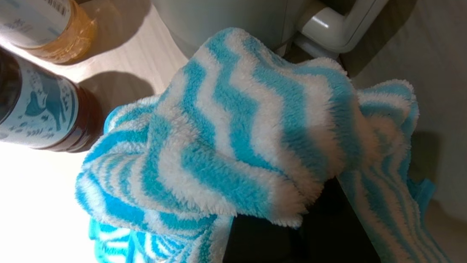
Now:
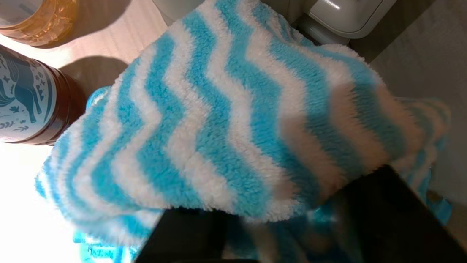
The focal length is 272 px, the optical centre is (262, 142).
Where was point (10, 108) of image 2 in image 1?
[41, 117]
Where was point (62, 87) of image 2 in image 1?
[82, 100]
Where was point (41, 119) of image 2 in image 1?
[64, 128]
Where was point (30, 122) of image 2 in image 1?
[56, 130]
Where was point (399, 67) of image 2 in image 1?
[383, 77]
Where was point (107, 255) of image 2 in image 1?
[120, 252]
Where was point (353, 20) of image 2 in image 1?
[340, 37]
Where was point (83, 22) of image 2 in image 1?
[100, 41]
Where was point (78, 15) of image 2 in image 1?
[96, 35]
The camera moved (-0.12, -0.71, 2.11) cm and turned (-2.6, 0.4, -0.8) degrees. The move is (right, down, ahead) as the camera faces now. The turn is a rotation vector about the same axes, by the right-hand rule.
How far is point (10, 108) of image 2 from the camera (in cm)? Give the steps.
In image 1: (41, 117)
Lens distortion: small
With the camera's turn undone = (41, 117) rotated by (2.6, -0.4, 0.8) degrees = (37, 101)
Parallax in x = 37 − 10 = 27 px
Pixels from centre = 37 − 262 = -225 px
Depth = (focal length × move right − pixels from centre × move ahead) ÷ parallax = (272 × (-0.12) − (-225) × 2.11) ÷ 27 = (-32.64 − (-474.75)) ÷ 27 = 442.11 ÷ 27 = 16.4 cm
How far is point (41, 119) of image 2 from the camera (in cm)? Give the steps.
In image 1: (64, 128)
Lens distortion: small
With the camera's turn undone = (64, 128) rotated by (2.6, -0.4, 0.8) degrees = (61, 113)
Parallax in x = 61 − 41 = 20 px
Pixels from centre = 61 − 262 = -201 px
Depth = (focal length × move right − pixels from centre × move ahead) ÷ parallax = (272 × (-0.12) − (-201) × 2.11) ÷ 20 = (-32.64 − (-424.11)) ÷ 20 = 391.47 ÷ 20 = 19.6 cm
